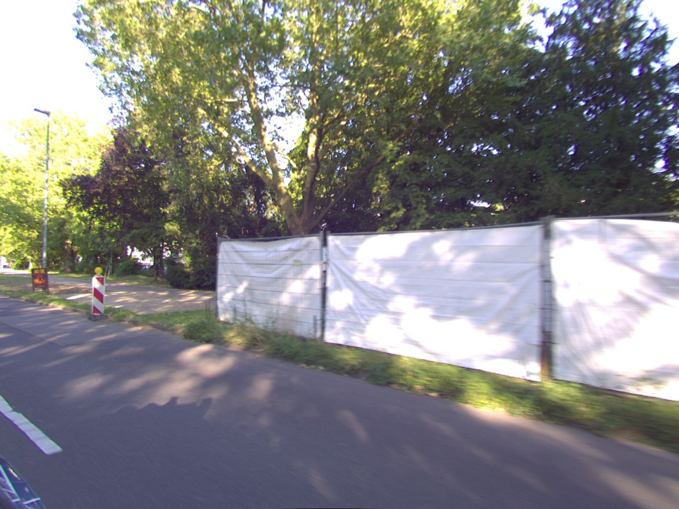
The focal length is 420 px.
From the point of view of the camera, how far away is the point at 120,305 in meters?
11.6

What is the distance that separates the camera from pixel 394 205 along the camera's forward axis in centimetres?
1890

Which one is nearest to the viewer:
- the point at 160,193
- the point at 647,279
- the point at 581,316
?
the point at 647,279

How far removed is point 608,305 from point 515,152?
1027cm

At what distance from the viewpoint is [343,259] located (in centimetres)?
686

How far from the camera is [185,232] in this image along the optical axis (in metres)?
27.2

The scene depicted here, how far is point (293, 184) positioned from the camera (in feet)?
73.2

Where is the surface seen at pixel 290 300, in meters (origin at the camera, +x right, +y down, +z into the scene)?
(-0.91, 0.82, 7.78)

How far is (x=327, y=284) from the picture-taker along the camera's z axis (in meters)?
7.10

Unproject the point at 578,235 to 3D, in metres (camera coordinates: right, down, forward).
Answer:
(2.59, -0.20, 4.63)

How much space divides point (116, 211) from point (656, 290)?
3487 cm

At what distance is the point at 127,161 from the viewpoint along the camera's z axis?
31499mm

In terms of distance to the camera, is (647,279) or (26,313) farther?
(26,313)

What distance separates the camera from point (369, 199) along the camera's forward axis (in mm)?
20845

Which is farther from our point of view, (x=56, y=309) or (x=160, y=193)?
(x=160, y=193)

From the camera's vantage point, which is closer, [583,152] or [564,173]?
[564,173]

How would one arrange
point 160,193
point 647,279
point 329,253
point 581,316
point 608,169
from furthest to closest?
point 160,193 → point 608,169 → point 329,253 → point 581,316 → point 647,279

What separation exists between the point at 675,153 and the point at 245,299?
15.0 m

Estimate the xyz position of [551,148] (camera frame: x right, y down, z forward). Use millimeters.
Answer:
(6353, -3088, 12764)

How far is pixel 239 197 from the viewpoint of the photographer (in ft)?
84.4

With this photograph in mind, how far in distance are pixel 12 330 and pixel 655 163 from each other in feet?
57.3

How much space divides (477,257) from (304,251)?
3118mm

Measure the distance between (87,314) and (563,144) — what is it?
14.4 meters
